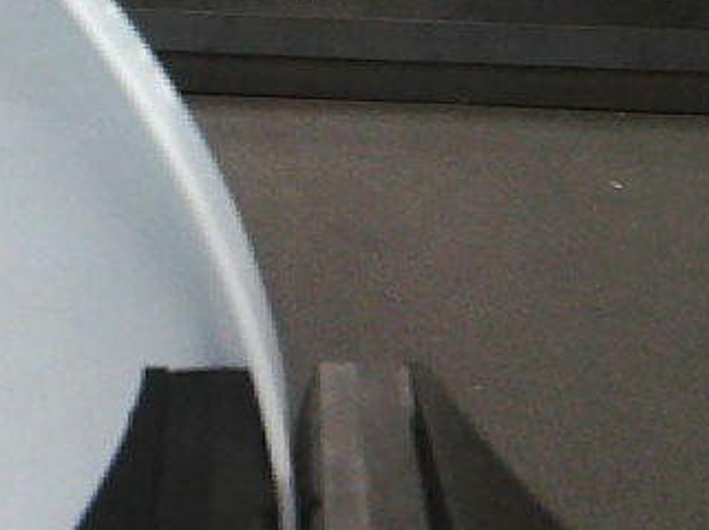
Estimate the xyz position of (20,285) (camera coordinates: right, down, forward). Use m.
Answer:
(-0.043, 0.003, 0.141)

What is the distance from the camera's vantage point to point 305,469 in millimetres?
95

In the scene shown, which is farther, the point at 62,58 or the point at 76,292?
the point at 76,292

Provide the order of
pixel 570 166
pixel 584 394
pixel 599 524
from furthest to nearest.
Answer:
pixel 570 166
pixel 584 394
pixel 599 524

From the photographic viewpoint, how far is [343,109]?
0.990 meters

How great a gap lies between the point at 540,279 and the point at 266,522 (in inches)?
25.29

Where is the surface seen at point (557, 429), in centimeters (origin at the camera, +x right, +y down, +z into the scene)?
(10.2, 8.2, 57.8)

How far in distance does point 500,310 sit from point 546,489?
0.535 feet

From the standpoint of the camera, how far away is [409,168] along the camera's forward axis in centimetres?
87.4

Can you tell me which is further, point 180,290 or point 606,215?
point 606,215

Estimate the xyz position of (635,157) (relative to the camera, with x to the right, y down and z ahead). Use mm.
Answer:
(231, -90, 918)

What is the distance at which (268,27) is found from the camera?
98.1cm

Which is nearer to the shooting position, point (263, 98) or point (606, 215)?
point (606, 215)

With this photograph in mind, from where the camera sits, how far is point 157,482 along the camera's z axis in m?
0.090

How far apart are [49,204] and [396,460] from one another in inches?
2.48

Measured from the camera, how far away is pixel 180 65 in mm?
991

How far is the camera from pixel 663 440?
1.888 ft

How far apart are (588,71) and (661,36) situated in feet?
0.248

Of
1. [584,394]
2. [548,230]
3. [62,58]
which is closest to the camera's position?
[62,58]

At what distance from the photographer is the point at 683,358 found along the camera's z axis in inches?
25.35

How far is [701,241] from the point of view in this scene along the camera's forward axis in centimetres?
78.4

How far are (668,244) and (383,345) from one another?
9.89 inches
